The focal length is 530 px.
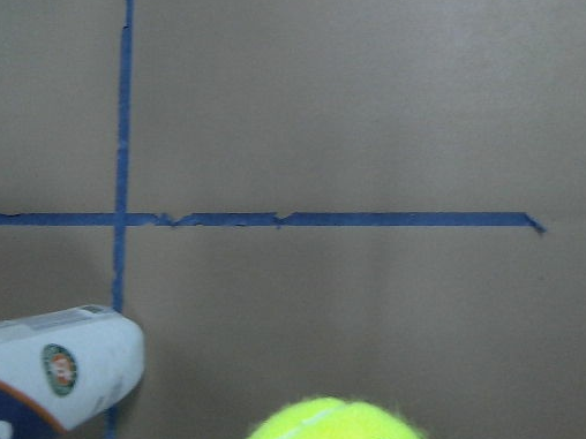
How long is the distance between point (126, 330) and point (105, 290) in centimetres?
4.6

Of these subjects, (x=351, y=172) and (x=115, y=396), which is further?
(x=351, y=172)

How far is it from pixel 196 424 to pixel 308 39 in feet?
1.01

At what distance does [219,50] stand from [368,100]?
0.13m

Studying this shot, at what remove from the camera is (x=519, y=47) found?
0.39 m

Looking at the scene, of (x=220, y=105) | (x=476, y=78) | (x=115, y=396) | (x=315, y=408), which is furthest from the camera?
(x=220, y=105)

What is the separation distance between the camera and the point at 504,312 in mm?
377

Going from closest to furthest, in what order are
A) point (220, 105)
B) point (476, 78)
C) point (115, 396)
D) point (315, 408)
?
1. point (315, 408)
2. point (115, 396)
3. point (476, 78)
4. point (220, 105)

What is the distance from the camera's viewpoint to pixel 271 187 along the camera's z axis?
41.1 cm

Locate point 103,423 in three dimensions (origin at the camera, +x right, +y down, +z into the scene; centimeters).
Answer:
(-14.6, 15.7, 41.0)

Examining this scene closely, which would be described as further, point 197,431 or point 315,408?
point 197,431

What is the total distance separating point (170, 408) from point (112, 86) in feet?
0.86

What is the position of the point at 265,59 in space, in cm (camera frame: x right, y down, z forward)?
(-2.2, -12.8, 42.2)

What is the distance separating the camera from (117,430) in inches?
16.10

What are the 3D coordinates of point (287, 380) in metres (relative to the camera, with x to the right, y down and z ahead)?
(-0.004, 0.119, 0.394)

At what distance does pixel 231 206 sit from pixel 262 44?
13.3cm

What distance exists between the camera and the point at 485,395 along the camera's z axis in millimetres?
373

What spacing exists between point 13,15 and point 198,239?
26.2 centimetres

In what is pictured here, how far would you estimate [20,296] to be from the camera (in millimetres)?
432

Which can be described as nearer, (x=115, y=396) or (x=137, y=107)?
(x=115, y=396)

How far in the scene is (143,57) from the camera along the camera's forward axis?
438mm

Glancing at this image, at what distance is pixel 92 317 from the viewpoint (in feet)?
1.22

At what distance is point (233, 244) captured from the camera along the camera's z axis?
41.1 cm
